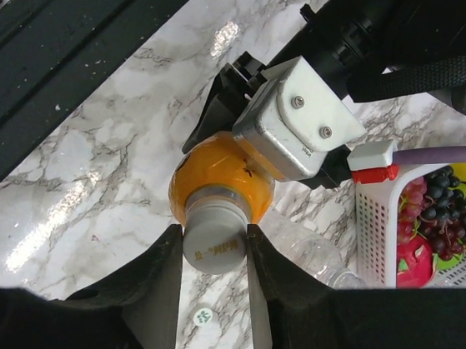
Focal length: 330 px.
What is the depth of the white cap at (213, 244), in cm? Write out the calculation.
Actual span ≈ 3.3 cm
Endpoints: (212, 273), (217, 199)
Span in pixels = √((217 − 212)² + (273 − 199)²) = 74 px
Distance = focal length × actual span / span in pixels = 330 × 3.3 / 74 = 14.7 cm
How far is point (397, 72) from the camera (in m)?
0.167
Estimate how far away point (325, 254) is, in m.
0.291
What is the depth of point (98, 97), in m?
0.338
